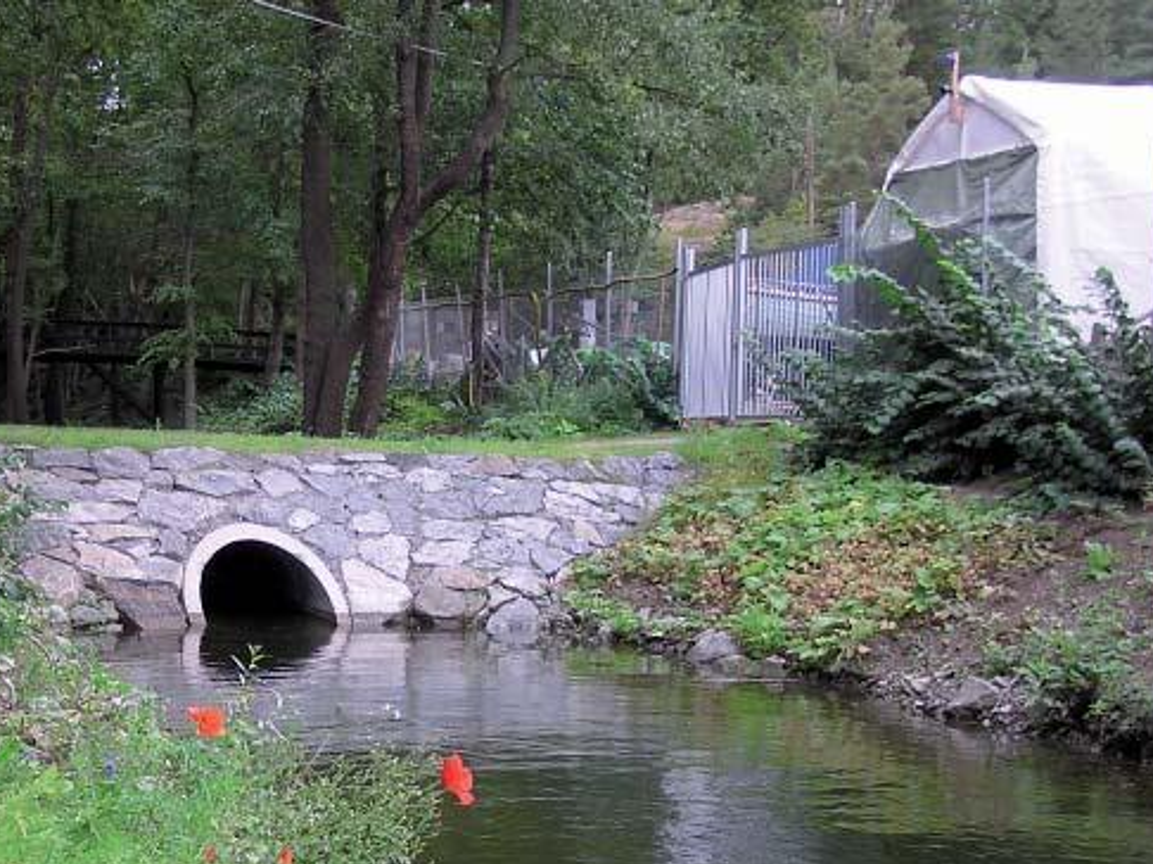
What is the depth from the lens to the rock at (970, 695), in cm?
1069.5
